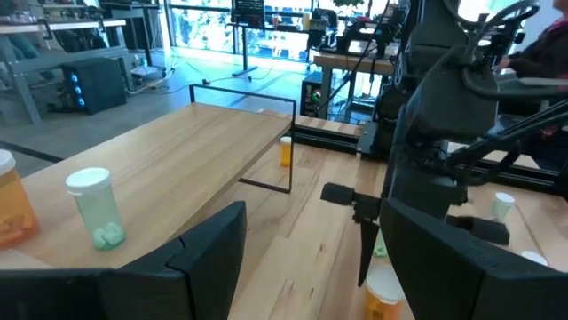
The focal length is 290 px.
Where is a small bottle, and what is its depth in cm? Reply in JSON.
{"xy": [90, 182], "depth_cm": 20.5}
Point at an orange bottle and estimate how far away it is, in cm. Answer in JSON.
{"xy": [19, 221], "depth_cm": 22.3}
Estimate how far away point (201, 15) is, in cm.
439.9
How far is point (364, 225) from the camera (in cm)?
30.9
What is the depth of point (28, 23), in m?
2.673
